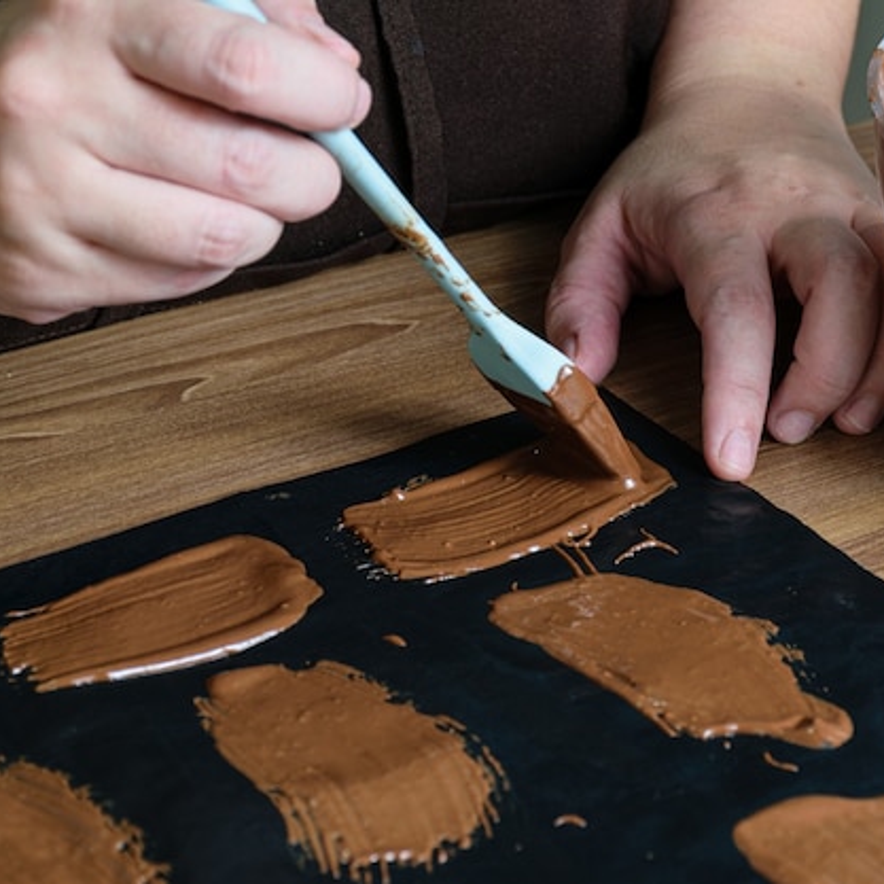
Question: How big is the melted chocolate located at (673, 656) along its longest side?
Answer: Around 3.9 inches

